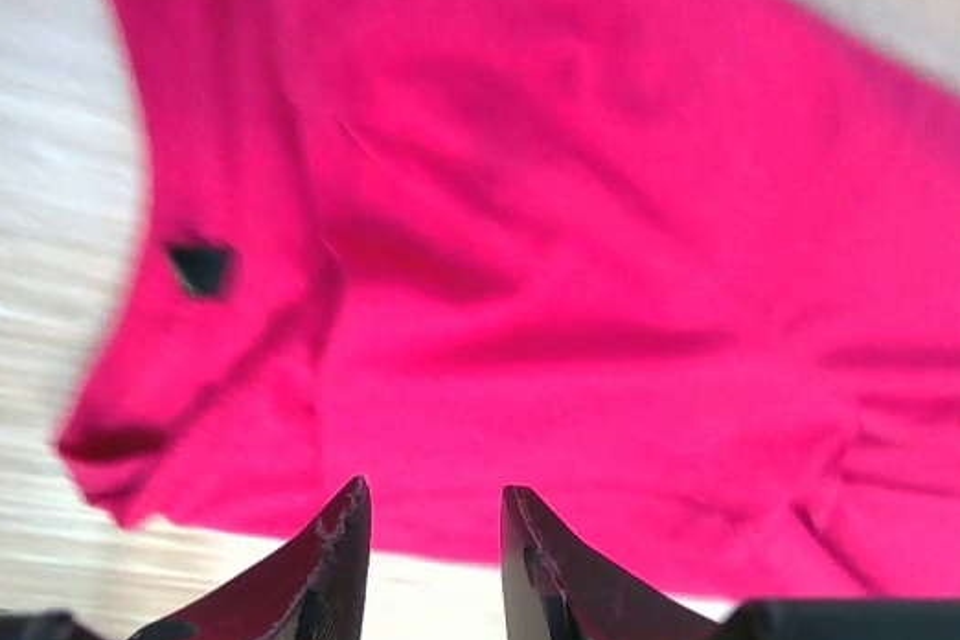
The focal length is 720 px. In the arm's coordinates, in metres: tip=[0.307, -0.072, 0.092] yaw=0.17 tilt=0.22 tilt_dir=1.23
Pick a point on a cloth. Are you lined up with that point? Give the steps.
Cloth: at (607, 236)
Going straight down, the gripper lands at: (411, 296)
Offset right in the image ≈ 0.056 m
Offset up in the image ≈ 0.017 m
Image right, in the arm's axes = (cos(yaw), sin(yaw)) = (cos(0.17), sin(0.17)) = (0.986, 0.169)
Image up, in the arm's axes = (-sin(yaw), cos(yaw)) = (-0.169, 0.986)
Move = offset right × image right + offset up × image up = 0.056 × (0.986, 0.169) + 0.017 × (-0.169, 0.986) = (0.052, 0.026) m
New position = tip + move = (0.307, -0.072) + (0.052, 0.026) = (0.359, -0.046) m
Length of the move = √(0.052² + 0.026²) = 0.058 m
Lined up (within 0.02 m)? 0.058 ≥ 0.02, so no
